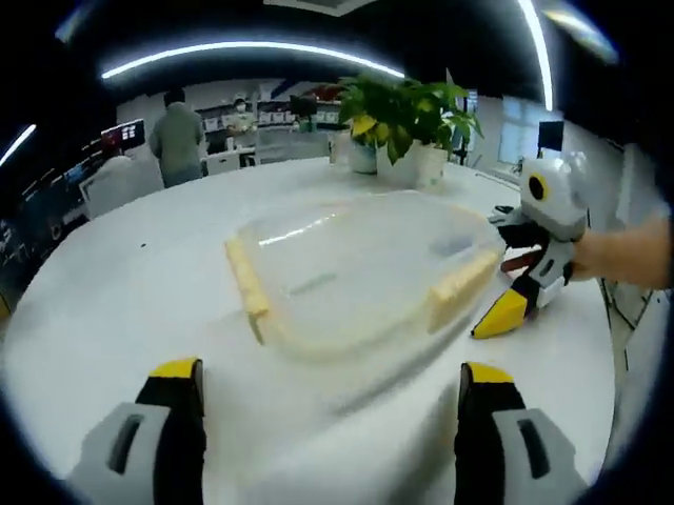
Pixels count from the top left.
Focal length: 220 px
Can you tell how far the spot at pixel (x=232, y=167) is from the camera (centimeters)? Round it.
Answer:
246
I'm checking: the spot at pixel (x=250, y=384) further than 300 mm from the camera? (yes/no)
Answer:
no
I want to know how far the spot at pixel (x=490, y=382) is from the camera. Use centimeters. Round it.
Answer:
7
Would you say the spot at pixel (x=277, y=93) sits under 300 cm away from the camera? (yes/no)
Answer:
no
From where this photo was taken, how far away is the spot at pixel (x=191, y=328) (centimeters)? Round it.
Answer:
15
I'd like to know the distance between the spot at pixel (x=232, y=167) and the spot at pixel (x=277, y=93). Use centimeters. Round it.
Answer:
390
